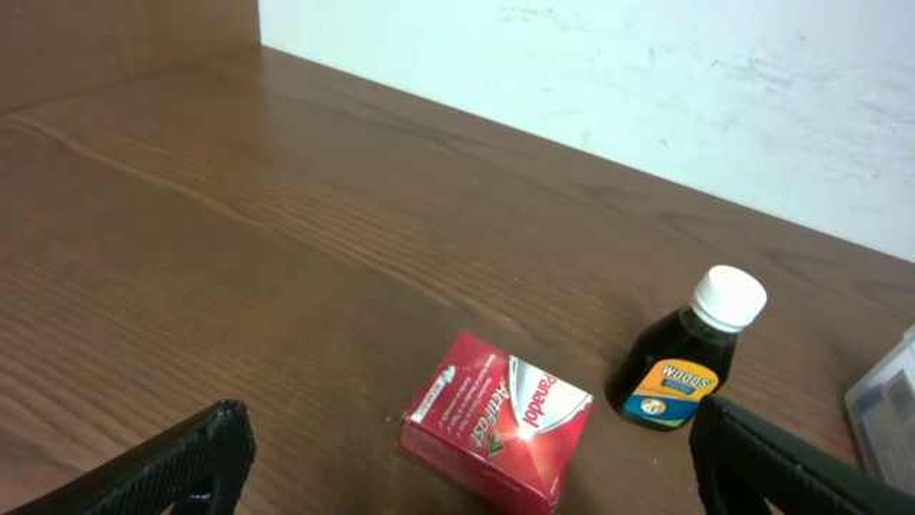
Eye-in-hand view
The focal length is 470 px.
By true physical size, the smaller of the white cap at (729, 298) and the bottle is the white cap.
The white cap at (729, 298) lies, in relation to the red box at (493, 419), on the right side of it in the image.
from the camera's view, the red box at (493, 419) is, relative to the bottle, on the left.
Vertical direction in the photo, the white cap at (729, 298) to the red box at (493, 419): down.
